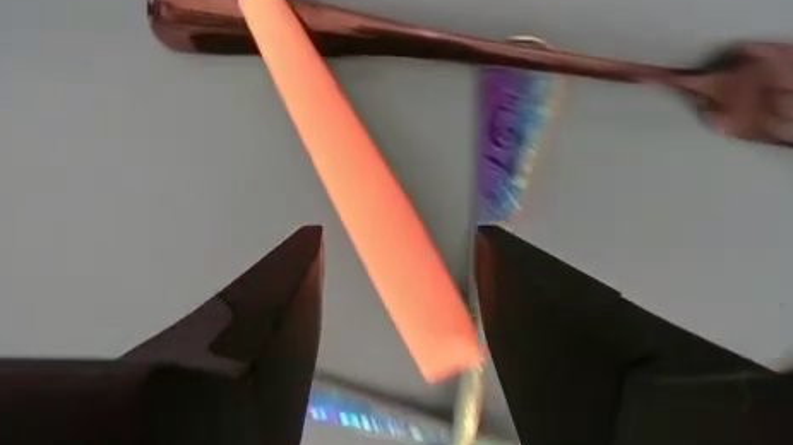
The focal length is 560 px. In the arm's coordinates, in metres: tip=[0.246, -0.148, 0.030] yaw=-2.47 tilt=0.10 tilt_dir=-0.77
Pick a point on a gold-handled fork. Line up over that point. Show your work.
Gold-handled fork: pixel (764, 94)
Where the gripper would land: (389, 203)
Gap right in the image: about 0.094 m
Gap up in the image: about 0.025 m
Image right, in the arm's axes = (cos(yaw), sin(yaw)) = (cos(-2.47), sin(-2.47)) = (-0.783, -0.622)
Image up, in the arm's axes = (-sin(yaw), cos(yaw)) = (0.622, -0.783)
Move = gap right * image right + gap up * image up = 0.094 * (-0.783, -0.622) + 0.025 * (0.622, -0.783) = (-0.058, -0.078) m
Target = tip + move = (0.246, -0.148) + (-0.058, -0.078) = (0.188, -0.226) m
Length of the move = sqrt((-0.058)^2 + (-0.078)^2) = 0.097 m
Lined up before the move (within 0.02 m)? 0.097 >= 0.02, so no
